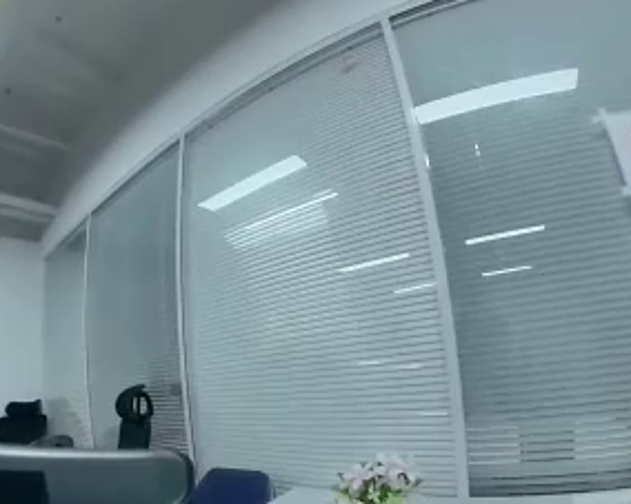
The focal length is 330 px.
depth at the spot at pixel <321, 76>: 51.8 inches
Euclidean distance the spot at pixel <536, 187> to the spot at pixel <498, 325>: 14.8 inches
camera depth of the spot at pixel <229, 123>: 61.0 inches
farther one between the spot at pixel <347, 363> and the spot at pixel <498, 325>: the spot at pixel <347, 363>
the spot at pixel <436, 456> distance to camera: 28.7 inches
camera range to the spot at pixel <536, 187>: 31.3 inches
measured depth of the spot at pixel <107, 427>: 64.2 inches
